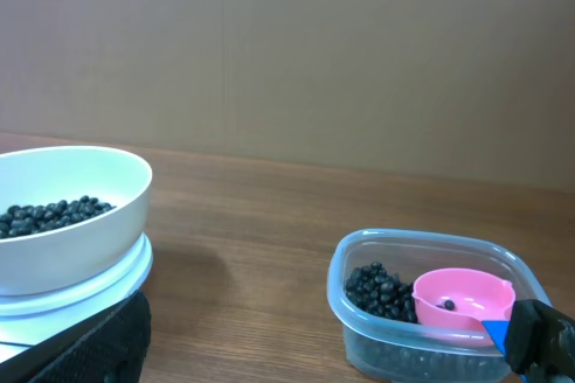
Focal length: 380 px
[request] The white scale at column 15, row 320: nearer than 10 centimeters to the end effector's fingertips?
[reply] no
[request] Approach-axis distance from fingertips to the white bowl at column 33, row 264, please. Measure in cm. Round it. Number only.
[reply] 13
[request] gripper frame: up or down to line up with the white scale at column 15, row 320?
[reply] down
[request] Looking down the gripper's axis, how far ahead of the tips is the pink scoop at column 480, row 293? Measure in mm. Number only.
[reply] 175
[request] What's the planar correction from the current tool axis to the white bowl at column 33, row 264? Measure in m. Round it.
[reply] 0.21 to the left, then 0.09 down
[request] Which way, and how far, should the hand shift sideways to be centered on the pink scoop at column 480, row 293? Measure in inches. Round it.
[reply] 5 to the right
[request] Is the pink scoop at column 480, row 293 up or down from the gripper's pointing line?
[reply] down
